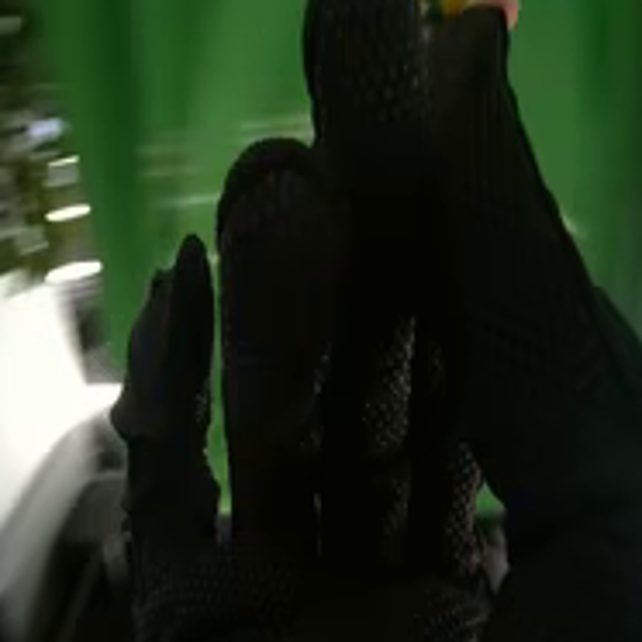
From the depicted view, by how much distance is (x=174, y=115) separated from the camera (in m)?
1.13

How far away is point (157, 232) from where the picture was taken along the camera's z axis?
1.19 metres

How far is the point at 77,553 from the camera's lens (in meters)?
2.96

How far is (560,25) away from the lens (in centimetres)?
109.3

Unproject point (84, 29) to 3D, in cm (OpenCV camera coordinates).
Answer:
(-65.7, -45.6, 105.3)

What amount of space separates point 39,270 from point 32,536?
121.4cm

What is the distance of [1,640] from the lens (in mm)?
2456

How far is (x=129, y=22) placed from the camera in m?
1.07

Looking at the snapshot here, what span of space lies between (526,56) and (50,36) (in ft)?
4.32

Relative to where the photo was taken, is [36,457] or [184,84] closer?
[184,84]

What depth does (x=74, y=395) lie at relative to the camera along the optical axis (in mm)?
3136

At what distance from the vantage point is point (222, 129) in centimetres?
114.3

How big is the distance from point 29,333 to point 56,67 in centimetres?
215.6

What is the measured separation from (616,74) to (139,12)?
1.32m

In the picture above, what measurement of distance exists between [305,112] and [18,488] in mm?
2722

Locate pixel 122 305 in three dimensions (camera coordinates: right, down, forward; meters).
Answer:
(-0.642, -0.028, 1.226)

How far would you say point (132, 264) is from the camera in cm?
120.1

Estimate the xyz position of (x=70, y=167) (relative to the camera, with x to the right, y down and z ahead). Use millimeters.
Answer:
(-743, -257, 1119)

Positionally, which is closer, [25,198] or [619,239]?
[619,239]

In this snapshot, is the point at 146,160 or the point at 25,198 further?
the point at 25,198

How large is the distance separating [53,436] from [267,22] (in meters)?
2.83
